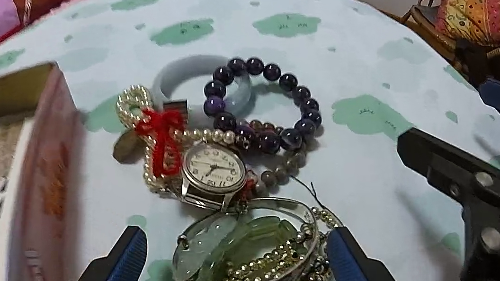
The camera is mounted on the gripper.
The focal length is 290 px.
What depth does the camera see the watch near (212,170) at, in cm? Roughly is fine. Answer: Approximately 15 cm.
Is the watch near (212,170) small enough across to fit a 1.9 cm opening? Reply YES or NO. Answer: NO.
